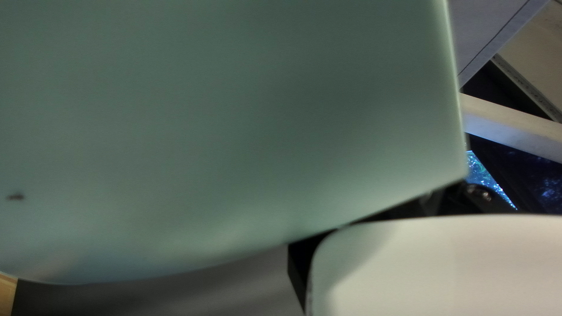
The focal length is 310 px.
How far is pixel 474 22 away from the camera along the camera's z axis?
0.445 meters

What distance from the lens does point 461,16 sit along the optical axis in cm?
43.4

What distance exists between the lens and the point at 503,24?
45.0 centimetres

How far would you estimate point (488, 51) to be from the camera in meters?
0.495

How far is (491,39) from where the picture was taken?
0.473 meters
